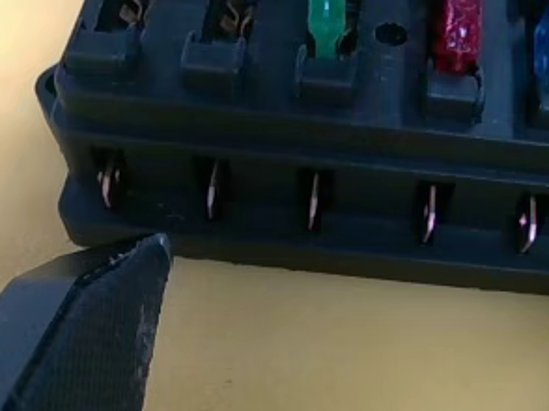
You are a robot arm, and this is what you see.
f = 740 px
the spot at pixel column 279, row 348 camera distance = 0.115m.
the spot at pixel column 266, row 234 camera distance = 0.116m.
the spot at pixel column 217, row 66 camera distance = 0.101m.
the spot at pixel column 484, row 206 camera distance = 0.110m.
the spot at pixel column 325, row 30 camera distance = 0.103m.
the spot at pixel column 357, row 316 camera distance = 0.118m.
